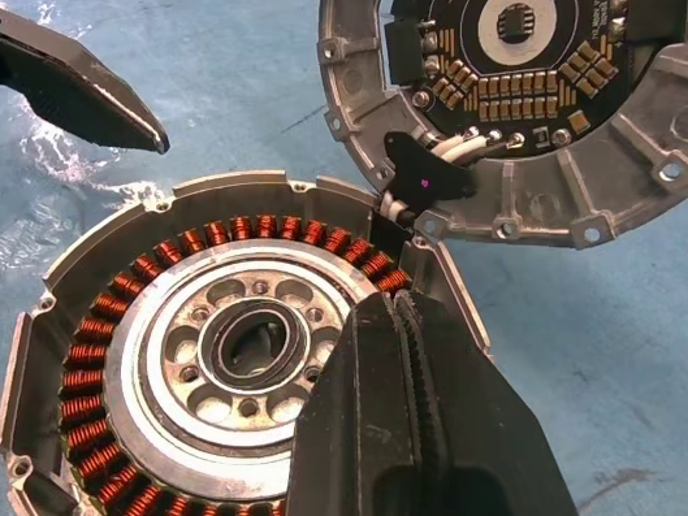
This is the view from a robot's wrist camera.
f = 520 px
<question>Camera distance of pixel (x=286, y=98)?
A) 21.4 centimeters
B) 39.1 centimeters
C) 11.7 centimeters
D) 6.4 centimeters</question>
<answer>A</answer>
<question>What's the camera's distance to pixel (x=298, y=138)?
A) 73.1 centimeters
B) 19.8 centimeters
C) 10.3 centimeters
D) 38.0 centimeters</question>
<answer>B</answer>
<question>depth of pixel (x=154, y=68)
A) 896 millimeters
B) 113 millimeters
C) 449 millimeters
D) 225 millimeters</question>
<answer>D</answer>
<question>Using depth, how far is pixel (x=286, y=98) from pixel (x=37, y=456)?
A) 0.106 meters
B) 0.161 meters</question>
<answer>B</answer>
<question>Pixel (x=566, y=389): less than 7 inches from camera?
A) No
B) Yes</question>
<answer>B</answer>
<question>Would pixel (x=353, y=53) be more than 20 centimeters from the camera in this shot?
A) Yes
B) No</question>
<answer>B</answer>
